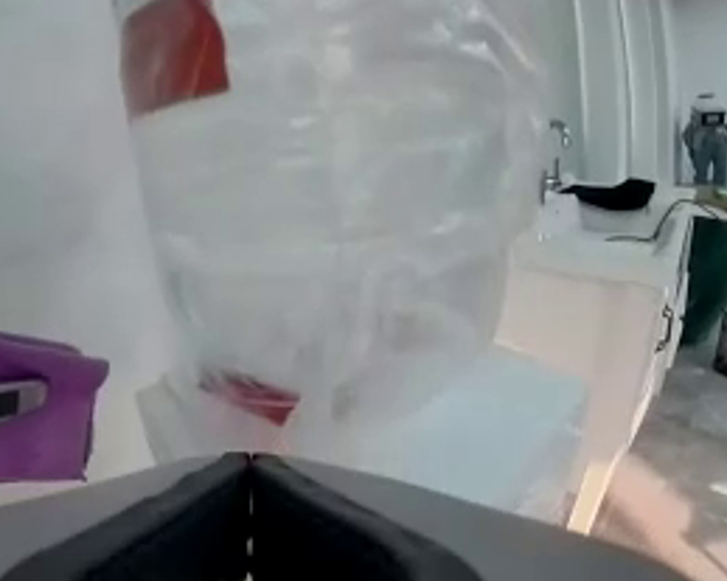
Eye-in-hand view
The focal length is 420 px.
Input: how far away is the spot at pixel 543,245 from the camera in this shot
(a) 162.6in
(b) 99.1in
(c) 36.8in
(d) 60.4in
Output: c
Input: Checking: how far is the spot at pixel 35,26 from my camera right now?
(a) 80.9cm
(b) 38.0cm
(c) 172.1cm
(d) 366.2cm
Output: b
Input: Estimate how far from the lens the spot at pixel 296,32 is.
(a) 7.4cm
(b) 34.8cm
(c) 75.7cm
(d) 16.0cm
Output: d
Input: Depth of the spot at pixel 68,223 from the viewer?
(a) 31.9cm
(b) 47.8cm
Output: b
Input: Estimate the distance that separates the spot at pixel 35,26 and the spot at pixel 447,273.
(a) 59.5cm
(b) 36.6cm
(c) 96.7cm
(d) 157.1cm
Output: a
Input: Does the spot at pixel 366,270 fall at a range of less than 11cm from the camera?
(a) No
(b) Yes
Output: a
